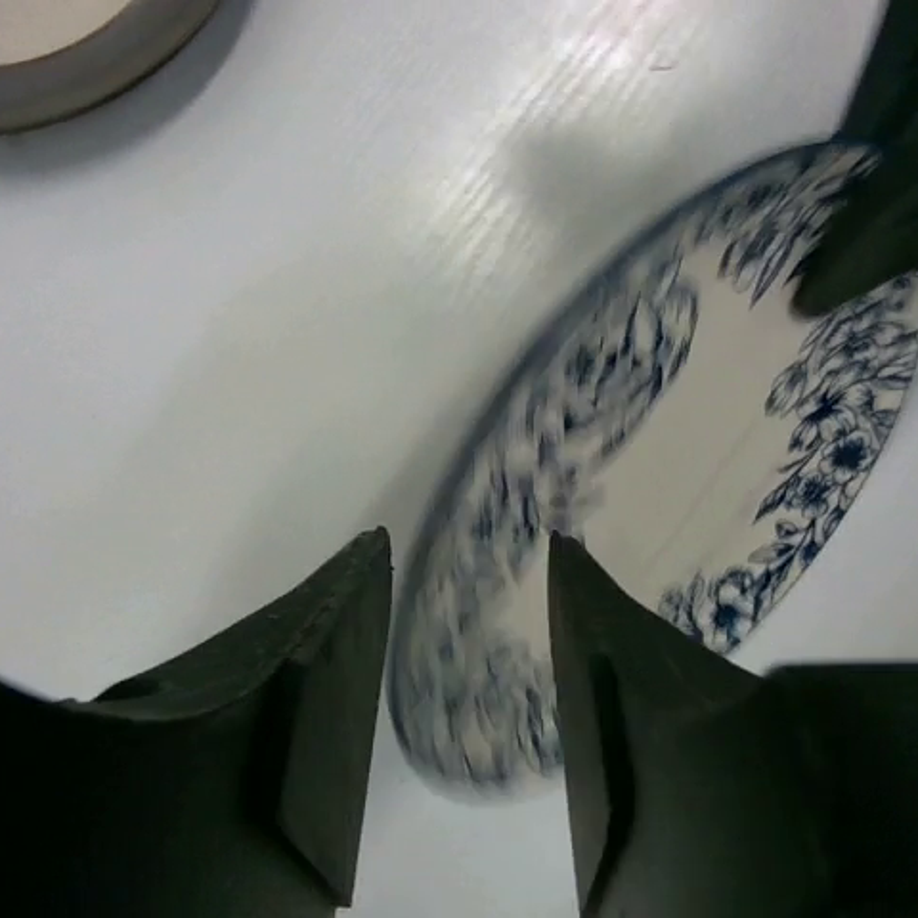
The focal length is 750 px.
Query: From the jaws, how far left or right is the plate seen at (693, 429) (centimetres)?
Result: I'd say 6.6 centimetres to the right.
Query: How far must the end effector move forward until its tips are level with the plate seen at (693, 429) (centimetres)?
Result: 7.2 centimetres ahead.
